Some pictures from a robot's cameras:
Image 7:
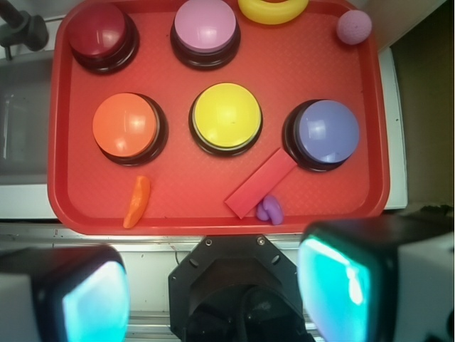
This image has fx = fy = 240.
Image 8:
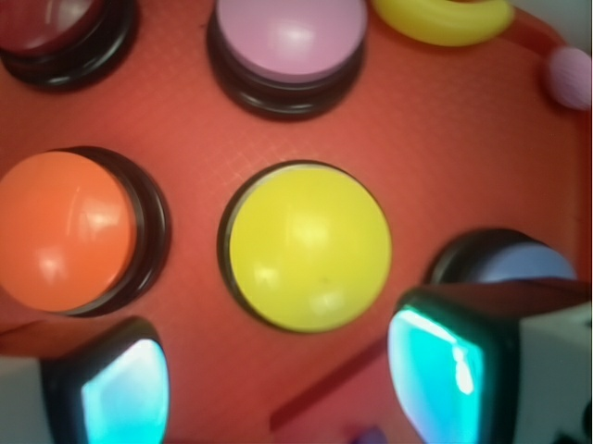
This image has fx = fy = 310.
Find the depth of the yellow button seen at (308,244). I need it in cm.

12.9

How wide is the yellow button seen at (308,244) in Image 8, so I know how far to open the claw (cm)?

7.9

